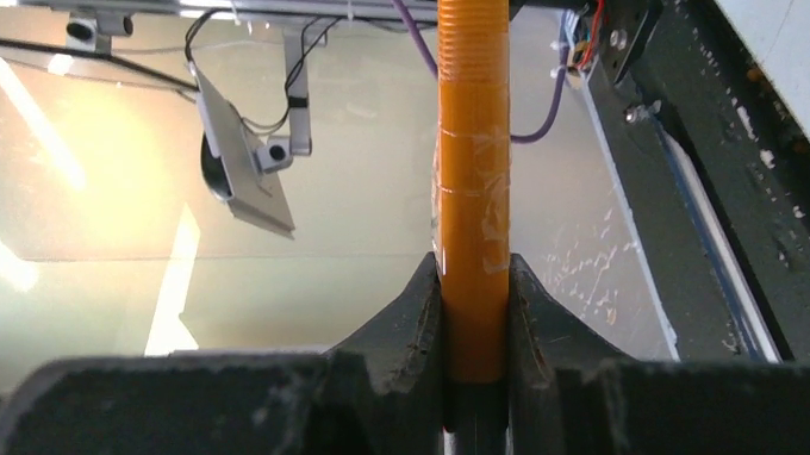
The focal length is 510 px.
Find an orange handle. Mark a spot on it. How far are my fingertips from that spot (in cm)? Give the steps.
Where the fingertips would meet: at (477, 260), depth ≈ 14.9 cm
Orange handle: at (473, 10), depth ≈ 9.9 cm
Forward = object depth - fingertip depth = 9.9 - 14.9 = -5.0 cm
Right of the fingertips ≈ 0.0 cm
Down from the fingertips ≈ -5.4 cm
Total distance = √(forward² + right² + down²) = √((-5.0)² + 0.0² + (-5.4)²) = 7.4 cm
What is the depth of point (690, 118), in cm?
29.7
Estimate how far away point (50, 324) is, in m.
1.68
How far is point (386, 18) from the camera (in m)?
0.74
